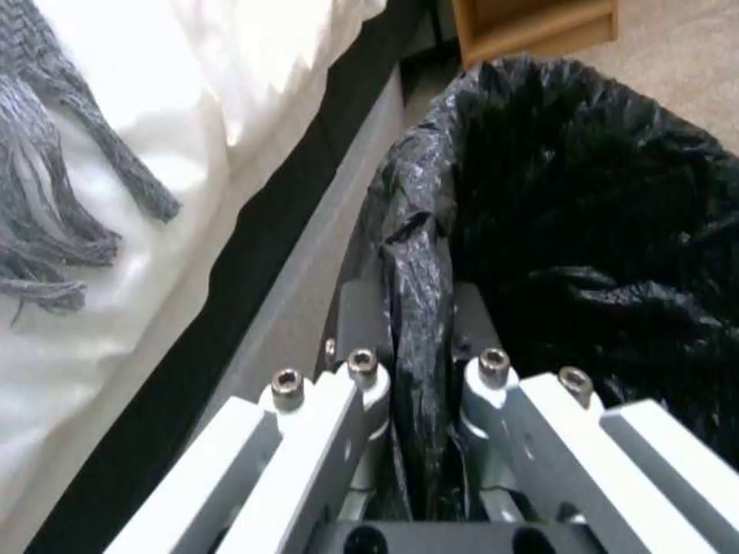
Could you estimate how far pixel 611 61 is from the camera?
919 millimetres

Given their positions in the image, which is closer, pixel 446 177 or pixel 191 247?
pixel 446 177

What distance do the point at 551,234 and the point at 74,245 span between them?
10.24 inches

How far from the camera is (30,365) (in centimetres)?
19.4

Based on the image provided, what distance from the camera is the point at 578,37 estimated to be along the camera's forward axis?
39.86 inches

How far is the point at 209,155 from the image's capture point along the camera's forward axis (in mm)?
301

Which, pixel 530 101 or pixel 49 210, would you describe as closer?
pixel 530 101

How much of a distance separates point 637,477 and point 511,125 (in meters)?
0.125

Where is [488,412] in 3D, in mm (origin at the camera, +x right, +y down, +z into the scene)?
(28, 24, 89)

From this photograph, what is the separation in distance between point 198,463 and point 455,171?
0.344 ft

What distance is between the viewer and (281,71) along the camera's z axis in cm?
39.1

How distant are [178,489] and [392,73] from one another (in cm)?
91.4

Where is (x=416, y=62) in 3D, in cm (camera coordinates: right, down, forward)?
(18.3, -62.9, 147.2)

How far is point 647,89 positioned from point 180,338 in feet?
3.076

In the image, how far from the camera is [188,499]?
0.064m

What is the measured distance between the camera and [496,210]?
180 millimetres

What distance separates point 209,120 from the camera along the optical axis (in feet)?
0.987

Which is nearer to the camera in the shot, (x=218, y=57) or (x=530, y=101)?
(x=530, y=101)

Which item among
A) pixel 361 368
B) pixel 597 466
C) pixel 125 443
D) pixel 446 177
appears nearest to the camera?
pixel 597 466

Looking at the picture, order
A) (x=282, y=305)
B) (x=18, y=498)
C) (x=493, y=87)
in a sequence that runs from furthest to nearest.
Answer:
(x=282, y=305) > (x=18, y=498) > (x=493, y=87)

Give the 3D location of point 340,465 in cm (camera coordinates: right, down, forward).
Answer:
(-0.6, 3.0, 7.9)

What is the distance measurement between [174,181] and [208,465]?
235 millimetres

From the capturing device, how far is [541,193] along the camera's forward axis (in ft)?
0.587
